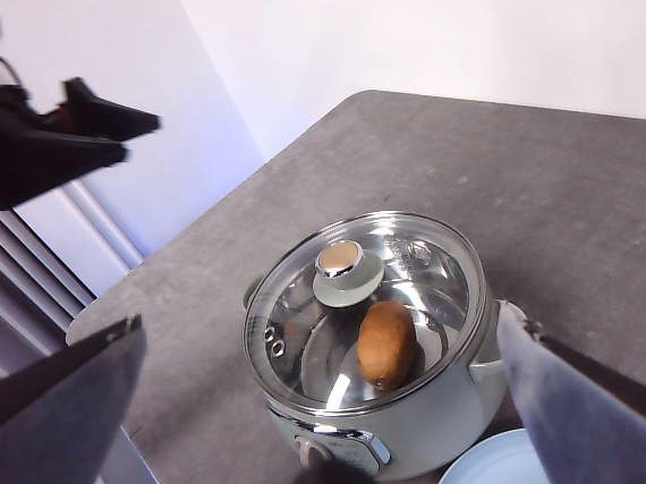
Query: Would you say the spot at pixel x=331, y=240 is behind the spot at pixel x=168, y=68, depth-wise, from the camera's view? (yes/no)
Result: no
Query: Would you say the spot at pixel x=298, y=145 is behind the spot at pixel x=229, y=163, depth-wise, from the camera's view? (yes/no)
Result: no
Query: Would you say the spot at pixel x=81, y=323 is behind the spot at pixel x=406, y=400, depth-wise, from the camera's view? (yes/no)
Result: yes
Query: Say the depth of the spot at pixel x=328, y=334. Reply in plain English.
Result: From the lens, the spot at pixel x=328, y=334 is about 59.0cm away.
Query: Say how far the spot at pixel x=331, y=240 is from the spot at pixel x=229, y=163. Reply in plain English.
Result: A straight line from the spot at pixel x=331, y=240 to the spot at pixel x=229, y=163 would be 124.0cm long.
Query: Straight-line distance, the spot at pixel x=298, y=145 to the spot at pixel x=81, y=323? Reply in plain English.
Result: The actual distance between the spot at pixel x=298, y=145 and the spot at pixel x=81, y=323 is close to 52.4cm.
